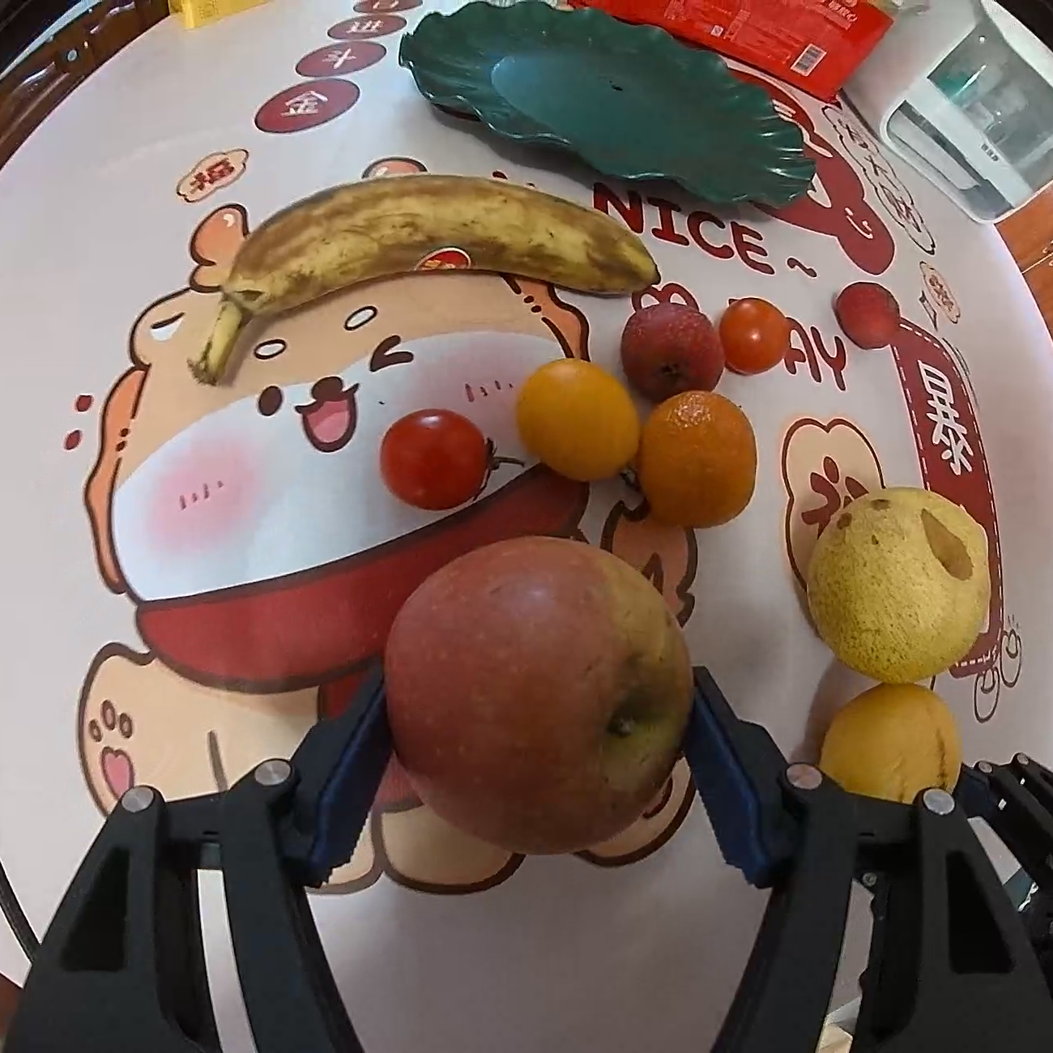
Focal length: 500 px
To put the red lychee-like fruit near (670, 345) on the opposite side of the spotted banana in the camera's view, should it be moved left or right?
Left
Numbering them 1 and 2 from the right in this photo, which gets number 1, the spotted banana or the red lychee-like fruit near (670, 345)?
The red lychee-like fruit
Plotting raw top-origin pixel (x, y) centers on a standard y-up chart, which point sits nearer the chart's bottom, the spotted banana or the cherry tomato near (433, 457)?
The spotted banana
